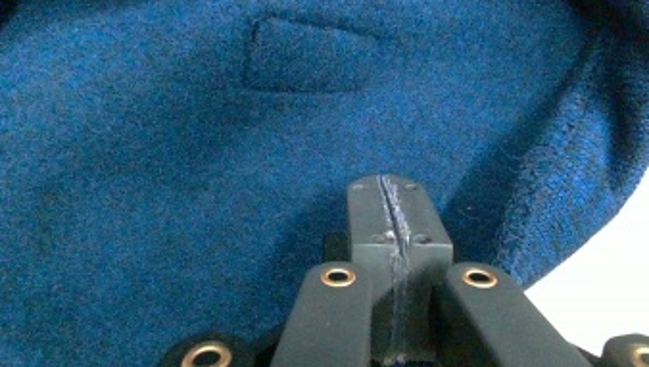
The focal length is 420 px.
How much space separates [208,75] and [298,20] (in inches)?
1.04

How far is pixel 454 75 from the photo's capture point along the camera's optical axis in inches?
4.38

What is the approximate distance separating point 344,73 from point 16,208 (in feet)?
0.282

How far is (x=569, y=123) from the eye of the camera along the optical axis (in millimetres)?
100

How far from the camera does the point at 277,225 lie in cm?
11.2

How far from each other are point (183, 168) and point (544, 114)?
9.6cm

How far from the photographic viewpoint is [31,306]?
103 mm

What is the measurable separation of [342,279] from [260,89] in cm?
5.7

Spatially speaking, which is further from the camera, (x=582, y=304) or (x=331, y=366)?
(x=582, y=304)

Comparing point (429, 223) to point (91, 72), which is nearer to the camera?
point (429, 223)

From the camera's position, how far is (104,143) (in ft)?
0.345

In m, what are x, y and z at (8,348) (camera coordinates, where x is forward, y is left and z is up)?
(0.102, 0.075, -0.039)

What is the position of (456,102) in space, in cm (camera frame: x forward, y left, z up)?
(11.2, -3.6, 2.2)

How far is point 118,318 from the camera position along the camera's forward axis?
0.106 metres

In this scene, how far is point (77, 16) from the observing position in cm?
11.2

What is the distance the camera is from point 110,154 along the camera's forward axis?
10.6 cm

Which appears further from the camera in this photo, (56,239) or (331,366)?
(56,239)

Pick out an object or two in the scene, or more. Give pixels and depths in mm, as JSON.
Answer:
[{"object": "blue knit", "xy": [177, 164], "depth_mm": 110}]
